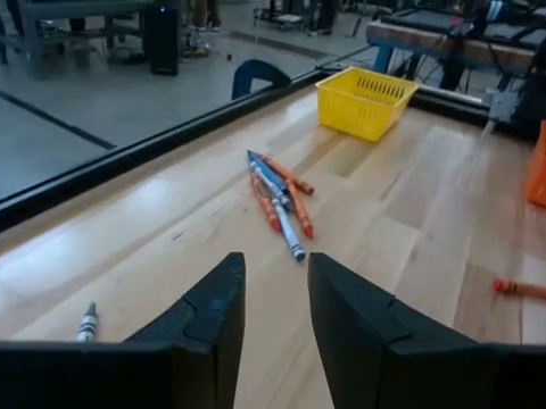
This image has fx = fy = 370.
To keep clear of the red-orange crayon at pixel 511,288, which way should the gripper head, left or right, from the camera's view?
left
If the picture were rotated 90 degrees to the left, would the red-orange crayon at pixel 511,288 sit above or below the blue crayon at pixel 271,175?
above
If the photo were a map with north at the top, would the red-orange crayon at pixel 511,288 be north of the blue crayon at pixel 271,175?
no
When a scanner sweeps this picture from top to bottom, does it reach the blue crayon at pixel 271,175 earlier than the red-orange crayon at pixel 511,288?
yes
